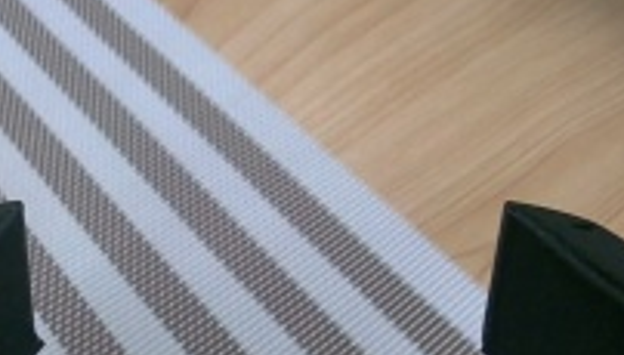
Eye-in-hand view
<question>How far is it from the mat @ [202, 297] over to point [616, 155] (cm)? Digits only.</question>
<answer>13.4</answer>
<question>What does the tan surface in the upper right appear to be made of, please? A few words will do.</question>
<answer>Wood or wood-look laminate</answer>
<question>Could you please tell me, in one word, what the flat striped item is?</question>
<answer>Mat</answer>
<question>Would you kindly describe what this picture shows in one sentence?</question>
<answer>A woven mat with white and grayish-brown stripes lies diagonally on a light wood-grain surface, with dark gripper fingers visible at the lower left and right edges.</answer>
